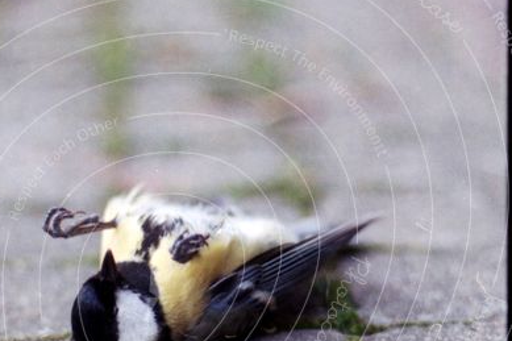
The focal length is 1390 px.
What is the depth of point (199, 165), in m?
0.516
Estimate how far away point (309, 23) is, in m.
0.494
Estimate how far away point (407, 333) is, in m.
0.457
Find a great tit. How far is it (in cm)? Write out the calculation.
Pixel: (188, 275)
Opposite edges: (78, 294), (373, 217)
Size in the image = sqrt((373 - 78)**2 + (294 - 217)**2) = 305 px
Actual size ~ 9.9 cm
Depth = focal length * actual size / size in the image = 1390 * 9.9 / 305 = 45.1 cm
